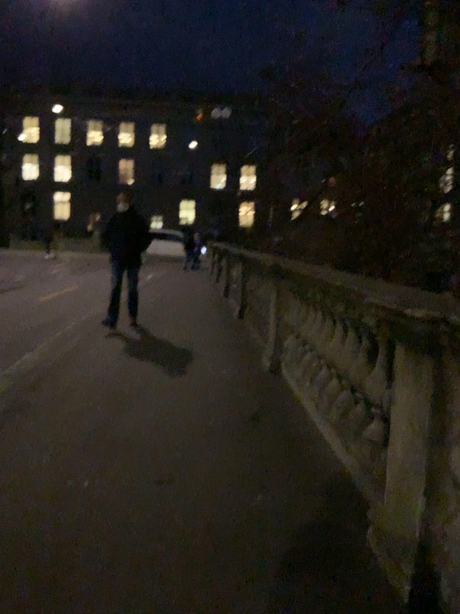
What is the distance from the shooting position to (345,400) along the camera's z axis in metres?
3.06

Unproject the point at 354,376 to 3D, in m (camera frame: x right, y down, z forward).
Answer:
(0.72, 0.44, 2.94)

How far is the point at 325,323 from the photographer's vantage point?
11.6 feet

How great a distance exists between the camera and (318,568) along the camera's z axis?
2.05 meters

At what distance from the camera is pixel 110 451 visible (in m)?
3.19

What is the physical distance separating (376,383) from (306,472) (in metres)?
0.70

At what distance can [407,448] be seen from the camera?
187 cm

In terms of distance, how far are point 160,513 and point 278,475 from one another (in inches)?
28.2

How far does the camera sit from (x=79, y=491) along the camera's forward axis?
268cm

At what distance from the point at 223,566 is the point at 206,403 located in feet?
6.65

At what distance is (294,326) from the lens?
14.0 feet

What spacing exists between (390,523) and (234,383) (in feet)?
8.75

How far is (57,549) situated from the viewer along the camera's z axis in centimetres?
218

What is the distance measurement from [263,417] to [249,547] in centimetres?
155

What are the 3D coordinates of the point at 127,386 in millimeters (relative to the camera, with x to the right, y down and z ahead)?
(-900, 757, 4535)

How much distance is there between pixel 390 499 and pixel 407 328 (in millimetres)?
727

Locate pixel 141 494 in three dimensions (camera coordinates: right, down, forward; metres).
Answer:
(-0.45, 1.00, 2.65)

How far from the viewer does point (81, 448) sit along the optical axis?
3227 millimetres
